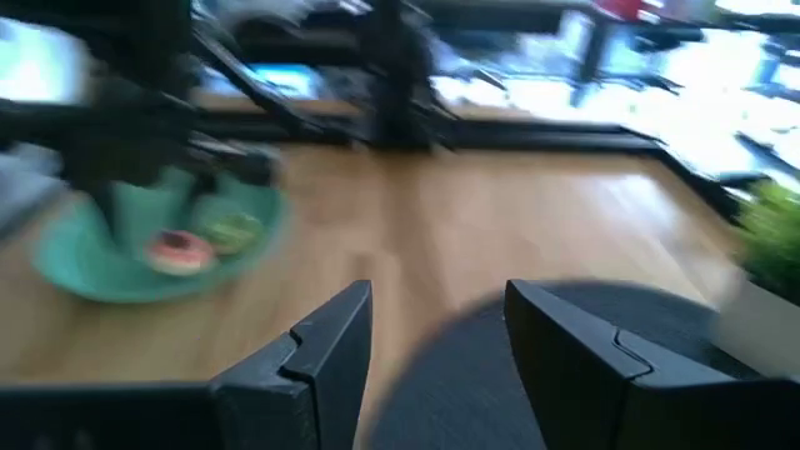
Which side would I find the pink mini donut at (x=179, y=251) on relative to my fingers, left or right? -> left
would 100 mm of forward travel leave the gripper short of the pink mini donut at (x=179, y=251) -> yes
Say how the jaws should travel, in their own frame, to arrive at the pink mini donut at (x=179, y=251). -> left by 192 mm, down by 76 mm, forward by 199 mm
